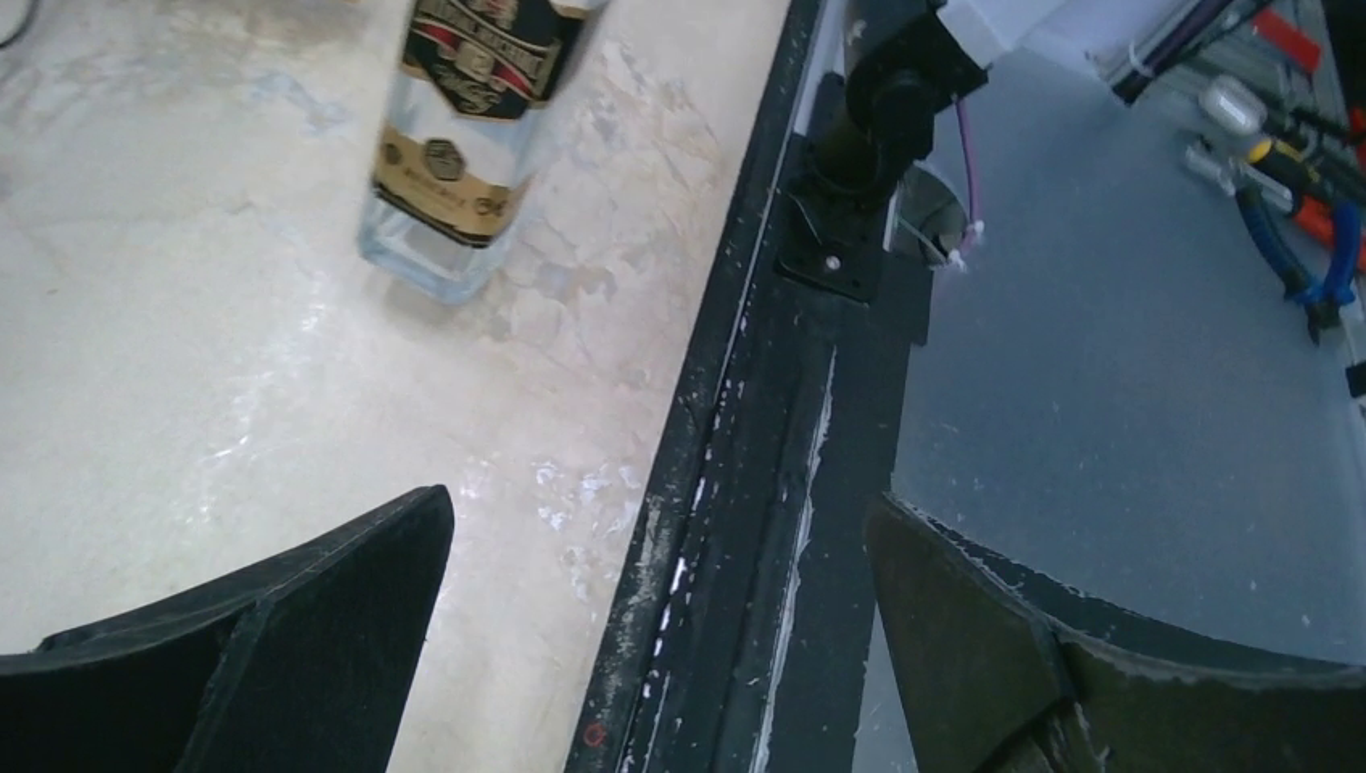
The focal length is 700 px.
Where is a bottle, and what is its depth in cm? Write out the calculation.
Pixel: (490, 57)
Edges: (389, 99), (530, 154)
Apparent size = √((530 − 389)² + (154 − 99)²) = 151 px
Real size ≈ 6.2 cm
Depth = focal length × real size / apparent size = 700 × 6.2 / 151 = 28.7 cm
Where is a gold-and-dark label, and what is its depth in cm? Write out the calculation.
Pixel: (429, 186)
Edges: (377, 150), (509, 221)
Apparent size = √((509 − 377)² + (221 − 150)²) = 150 px
Real size ≈ 6.3 cm
Depth = focal length × real size / apparent size = 700 × 6.3 / 150 = 29.4 cm
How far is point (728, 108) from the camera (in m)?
0.506
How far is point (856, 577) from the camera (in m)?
0.381
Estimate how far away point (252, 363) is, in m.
0.341
